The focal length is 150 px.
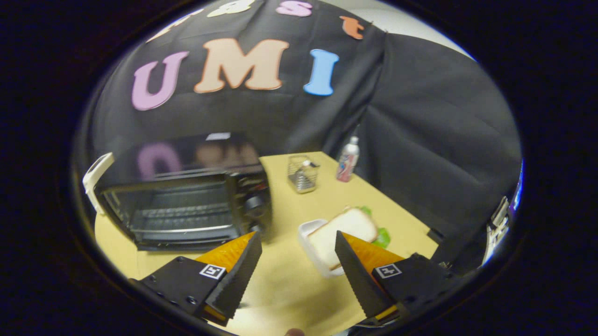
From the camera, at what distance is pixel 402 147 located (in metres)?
0.718

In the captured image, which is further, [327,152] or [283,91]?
[327,152]

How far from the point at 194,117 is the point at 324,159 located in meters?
0.639

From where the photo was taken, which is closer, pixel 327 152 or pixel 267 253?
pixel 267 253

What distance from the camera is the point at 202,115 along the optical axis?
1.561 ft

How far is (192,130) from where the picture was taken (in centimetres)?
48.8

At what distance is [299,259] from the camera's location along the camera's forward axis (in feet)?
0.849

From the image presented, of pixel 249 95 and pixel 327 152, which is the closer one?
pixel 249 95

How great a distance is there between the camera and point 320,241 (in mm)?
246

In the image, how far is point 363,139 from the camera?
92.9 centimetres

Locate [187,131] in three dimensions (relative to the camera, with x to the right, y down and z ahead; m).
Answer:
(-0.474, -0.201, 0.477)

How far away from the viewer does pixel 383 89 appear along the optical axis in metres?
0.703

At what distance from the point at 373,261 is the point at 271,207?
18.8cm

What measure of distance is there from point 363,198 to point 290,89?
605 millimetres

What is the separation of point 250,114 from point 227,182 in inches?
20.31

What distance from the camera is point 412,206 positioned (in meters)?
0.706

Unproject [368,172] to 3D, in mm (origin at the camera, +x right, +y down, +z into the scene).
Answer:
(442, -14, 951)
